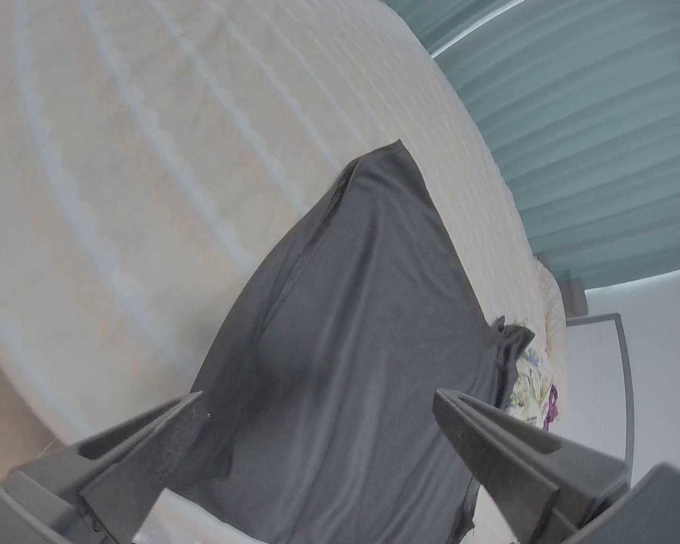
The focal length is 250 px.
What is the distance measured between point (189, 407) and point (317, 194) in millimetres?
205

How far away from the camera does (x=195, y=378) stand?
131 mm

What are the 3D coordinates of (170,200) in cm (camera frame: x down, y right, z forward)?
(-4.9, -11.5, 14.3)

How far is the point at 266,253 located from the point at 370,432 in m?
0.18

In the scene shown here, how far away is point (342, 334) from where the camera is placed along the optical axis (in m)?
0.21

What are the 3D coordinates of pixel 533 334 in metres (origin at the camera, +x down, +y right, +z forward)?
(0.145, 0.459, 0.497)

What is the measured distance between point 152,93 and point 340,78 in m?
0.28

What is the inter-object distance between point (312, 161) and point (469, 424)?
24.4 centimetres

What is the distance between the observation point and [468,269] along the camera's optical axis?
1.444 ft

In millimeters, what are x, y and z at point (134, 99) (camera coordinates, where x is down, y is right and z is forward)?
(-137, -158, 131)

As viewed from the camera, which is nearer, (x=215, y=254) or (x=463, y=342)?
(x=215, y=254)

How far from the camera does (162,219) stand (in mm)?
138

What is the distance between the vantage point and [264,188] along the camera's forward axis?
19.6cm

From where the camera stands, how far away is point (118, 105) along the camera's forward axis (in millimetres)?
123

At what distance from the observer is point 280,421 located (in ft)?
0.51

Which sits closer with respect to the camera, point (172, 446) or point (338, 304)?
point (172, 446)

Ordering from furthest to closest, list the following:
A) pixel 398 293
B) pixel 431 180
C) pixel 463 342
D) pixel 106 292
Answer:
1. pixel 431 180
2. pixel 463 342
3. pixel 398 293
4. pixel 106 292

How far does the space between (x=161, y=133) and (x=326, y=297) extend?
18.6 centimetres

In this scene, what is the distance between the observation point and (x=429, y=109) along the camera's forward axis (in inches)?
21.87

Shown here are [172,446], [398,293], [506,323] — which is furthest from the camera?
[506,323]

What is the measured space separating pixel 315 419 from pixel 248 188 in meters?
0.19

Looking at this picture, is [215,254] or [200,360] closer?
[200,360]

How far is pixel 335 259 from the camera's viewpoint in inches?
8.80
